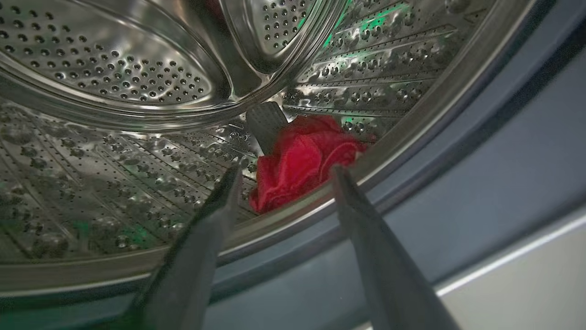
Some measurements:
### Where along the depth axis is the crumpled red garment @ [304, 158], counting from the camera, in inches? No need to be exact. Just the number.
10

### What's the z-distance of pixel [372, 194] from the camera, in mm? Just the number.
204

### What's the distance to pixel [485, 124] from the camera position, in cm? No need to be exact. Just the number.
15

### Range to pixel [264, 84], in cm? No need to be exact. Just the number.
44

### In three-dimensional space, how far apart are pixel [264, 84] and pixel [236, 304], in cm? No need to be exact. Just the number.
37

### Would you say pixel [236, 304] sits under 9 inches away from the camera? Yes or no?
Yes.

